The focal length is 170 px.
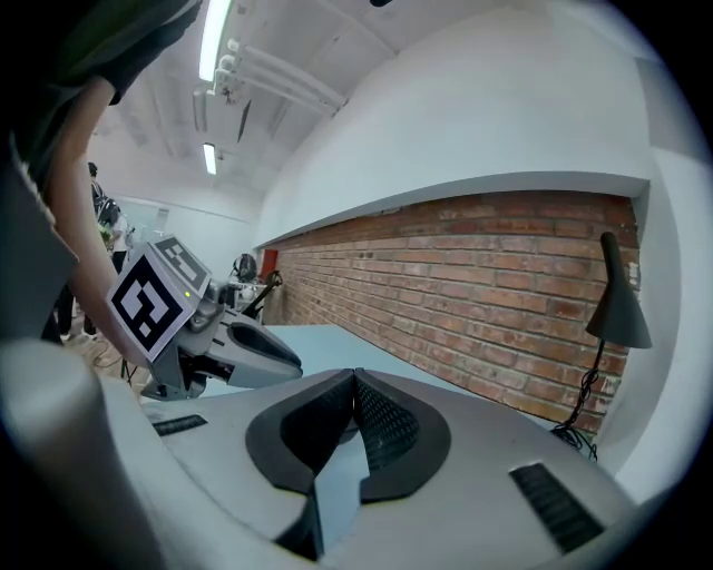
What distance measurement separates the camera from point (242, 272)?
2.06m

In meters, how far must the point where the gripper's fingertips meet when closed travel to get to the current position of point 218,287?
0.14

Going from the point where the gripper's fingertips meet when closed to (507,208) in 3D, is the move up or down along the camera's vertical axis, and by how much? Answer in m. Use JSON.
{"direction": "up", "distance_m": 0.302}

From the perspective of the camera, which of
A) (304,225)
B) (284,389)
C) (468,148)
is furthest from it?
(304,225)

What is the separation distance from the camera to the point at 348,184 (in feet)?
2.98

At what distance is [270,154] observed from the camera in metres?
2.57

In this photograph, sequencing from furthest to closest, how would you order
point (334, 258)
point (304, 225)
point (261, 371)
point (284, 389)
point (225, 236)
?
point (225, 236) → point (304, 225) → point (334, 258) → point (261, 371) → point (284, 389)

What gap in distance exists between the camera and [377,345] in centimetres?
77.5

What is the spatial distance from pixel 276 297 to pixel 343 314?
1.48 meters

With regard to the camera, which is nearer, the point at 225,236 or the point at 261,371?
the point at 261,371

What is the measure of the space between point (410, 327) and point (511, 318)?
370 millimetres

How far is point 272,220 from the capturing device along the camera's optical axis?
95.43 inches

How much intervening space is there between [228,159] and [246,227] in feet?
5.56

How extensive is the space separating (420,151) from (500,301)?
627 millimetres

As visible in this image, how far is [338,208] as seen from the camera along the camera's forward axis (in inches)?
37.45

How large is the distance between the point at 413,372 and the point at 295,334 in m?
0.54

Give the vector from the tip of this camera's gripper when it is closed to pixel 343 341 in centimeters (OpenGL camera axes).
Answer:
(-5.8, -23.1, -67.7)

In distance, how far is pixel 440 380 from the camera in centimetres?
51.6

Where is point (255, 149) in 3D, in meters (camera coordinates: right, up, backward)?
(-1.923, 2.518, -2.406)

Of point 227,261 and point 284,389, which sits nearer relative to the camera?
point 284,389

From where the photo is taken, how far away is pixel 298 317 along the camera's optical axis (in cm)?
149.3

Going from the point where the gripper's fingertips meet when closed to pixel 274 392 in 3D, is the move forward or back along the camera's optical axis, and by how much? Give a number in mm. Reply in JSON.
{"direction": "back", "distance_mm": 34}

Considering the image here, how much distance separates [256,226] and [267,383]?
483.4 cm

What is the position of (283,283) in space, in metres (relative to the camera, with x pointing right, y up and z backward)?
(-0.903, -0.011, -1.963)

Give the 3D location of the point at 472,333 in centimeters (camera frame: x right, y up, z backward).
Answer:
(38.2, -16.9, -48.1)

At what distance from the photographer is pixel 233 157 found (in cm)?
253.0

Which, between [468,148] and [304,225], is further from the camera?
[304,225]
